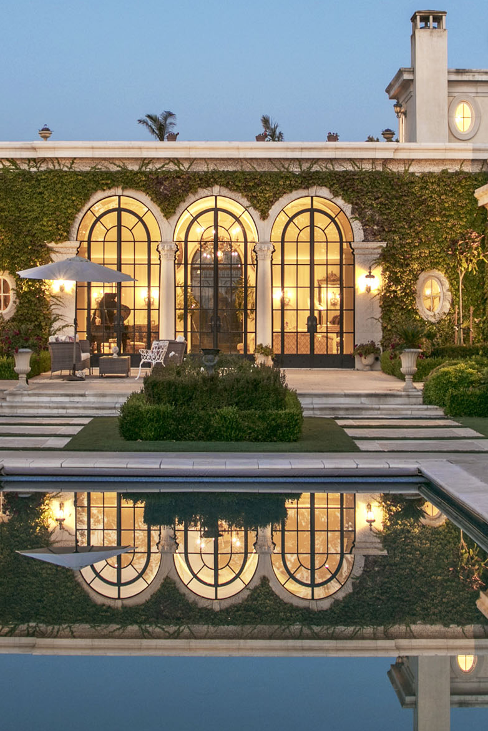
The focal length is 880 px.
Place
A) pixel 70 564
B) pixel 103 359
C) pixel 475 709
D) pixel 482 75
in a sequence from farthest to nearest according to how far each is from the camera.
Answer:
pixel 482 75 > pixel 103 359 > pixel 70 564 > pixel 475 709

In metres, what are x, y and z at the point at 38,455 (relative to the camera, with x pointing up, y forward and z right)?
(-1.00, 9.73, -2.28)

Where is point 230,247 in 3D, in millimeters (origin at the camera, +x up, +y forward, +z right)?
(2750, 20464, -314)

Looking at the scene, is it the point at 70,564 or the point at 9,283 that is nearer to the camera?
the point at 70,564

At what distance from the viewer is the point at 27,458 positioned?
30.7 feet

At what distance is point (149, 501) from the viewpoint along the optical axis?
7975mm

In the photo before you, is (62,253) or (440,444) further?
(62,253)

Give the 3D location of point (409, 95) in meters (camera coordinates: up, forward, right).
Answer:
(9.36, 30.39, 5.70)

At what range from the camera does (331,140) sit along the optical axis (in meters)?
22.7

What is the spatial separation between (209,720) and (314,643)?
99 centimetres

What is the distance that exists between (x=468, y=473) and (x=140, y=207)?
1370cm

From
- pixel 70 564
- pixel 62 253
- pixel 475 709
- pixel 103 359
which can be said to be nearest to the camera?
pixel 475 709

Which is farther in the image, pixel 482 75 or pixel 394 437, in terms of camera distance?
pixel 482 75

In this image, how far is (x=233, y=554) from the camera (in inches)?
252

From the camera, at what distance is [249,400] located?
1116 cm

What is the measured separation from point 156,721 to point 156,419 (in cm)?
707

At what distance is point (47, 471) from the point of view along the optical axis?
8865 millimetres

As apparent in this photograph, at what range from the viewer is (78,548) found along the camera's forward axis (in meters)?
6.49

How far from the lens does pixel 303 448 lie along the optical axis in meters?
10.5

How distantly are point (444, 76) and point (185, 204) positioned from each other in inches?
535

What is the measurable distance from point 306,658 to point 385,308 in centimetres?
1583

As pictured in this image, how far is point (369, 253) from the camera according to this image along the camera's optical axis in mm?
19958

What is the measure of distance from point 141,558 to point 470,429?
284 inches
